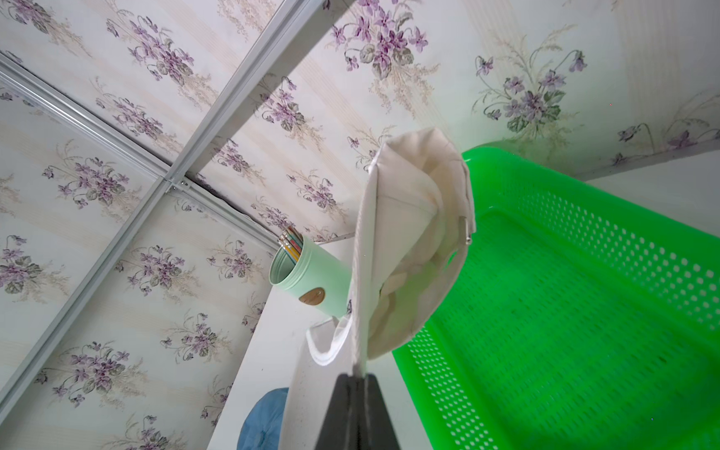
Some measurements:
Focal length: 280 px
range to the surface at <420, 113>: 43 centimetres
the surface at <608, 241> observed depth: 29 centimetres
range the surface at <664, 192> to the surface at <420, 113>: 30 centimetres
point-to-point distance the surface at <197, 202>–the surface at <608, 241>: 87 centimetres
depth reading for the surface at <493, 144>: 43 centimetres
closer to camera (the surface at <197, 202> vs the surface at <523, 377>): the surface at <523, 377>
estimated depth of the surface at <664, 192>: 33 centimetres
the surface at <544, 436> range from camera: 28 centimetres
